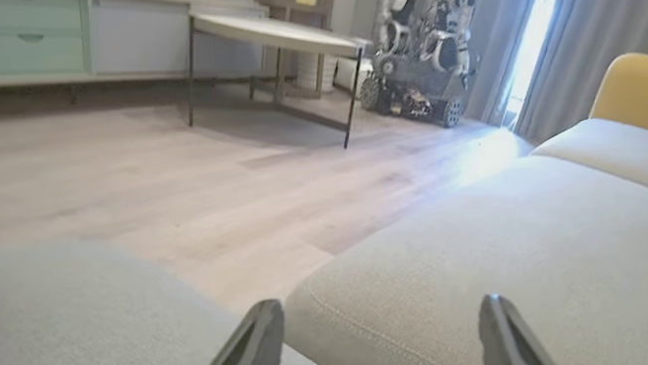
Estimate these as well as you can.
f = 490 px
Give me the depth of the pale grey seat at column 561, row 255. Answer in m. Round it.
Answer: 0.7 meters
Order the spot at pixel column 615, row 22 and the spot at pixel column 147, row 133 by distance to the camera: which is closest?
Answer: the spot at pixel column 147, row 133
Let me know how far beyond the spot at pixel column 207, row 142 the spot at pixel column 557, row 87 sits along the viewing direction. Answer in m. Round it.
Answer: 1.2 meters
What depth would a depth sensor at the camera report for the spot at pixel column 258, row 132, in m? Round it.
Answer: 2.5 meters
